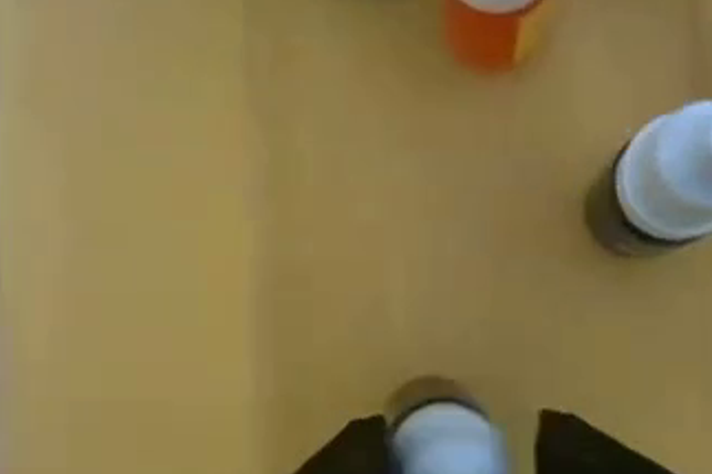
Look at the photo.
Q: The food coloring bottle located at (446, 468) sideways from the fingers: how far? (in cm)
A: left by 0.2
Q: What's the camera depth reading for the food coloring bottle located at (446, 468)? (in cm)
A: 9.7
